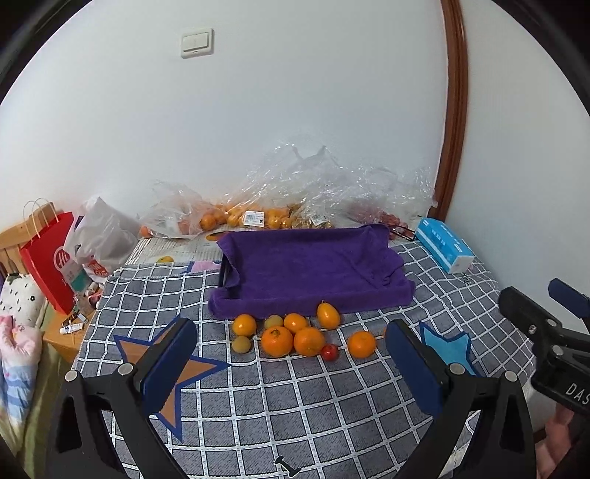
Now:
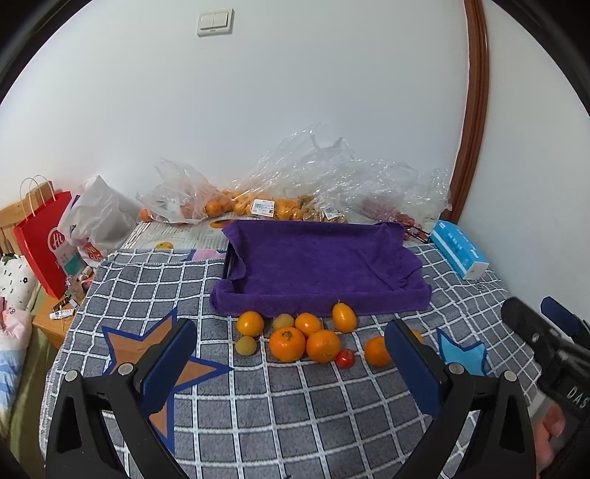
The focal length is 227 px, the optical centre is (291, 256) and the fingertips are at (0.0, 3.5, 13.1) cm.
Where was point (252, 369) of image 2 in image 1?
[247, 364]
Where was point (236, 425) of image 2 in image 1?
[234, 413]
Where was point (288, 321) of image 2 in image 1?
[277, 321]
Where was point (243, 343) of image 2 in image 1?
[238, 342]
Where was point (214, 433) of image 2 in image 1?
[216, 421]
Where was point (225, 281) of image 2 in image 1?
[221, 289]
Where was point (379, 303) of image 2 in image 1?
[363, 301]
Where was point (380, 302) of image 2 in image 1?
[364, 300]
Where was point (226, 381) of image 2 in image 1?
[225, 376]
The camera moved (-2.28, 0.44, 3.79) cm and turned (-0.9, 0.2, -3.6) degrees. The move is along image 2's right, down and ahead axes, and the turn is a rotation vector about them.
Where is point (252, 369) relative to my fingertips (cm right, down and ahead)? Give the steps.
Match in image 1: (247, 364)
Lens distortion: too large to triangulate
Depth by eye ≈ 23.8 cm
Right of the camera ≈ -4.5 cm
Down from the camera ≈ 13.0 cm
From the fingertips = (right, down, depth) - fingertips = (-4.5, 13.0, 23.8) - (0.0, 3.5, 13.1) = (-4.5, 9.5, 10.7) cm
Between the fingers? no
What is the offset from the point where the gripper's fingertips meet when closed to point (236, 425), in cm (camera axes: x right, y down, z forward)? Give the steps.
Match in image 1: (234, 413)
Lens distortion: too large to triangulate
Depth by eye ≈ 18.1 cm
Right of the camera ≈ -5.7 cm
Down from the camera ≈ 17.2 cm
From the fingertips = (right, down, depth) - fingertips = (-5.7, 17.2, 18.1) - (0.0, 3.5, 13.1) = (-5.7, 13.7, 5.0) cm
Between the fingers? no
